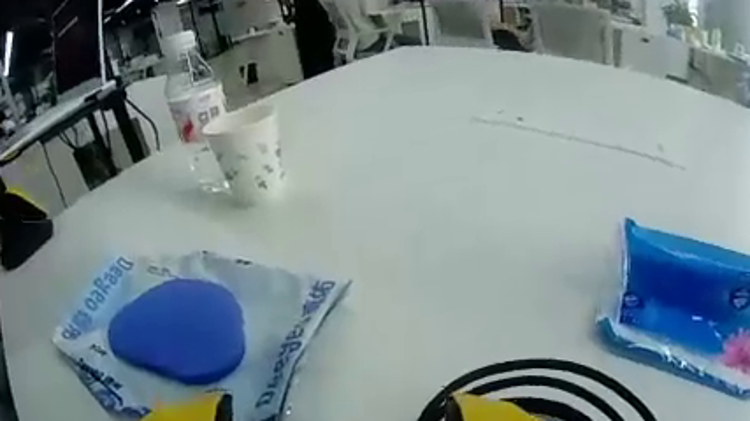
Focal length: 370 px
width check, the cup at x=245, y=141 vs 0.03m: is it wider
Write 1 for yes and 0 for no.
1
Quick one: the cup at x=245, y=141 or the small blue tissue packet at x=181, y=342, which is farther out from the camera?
the cup
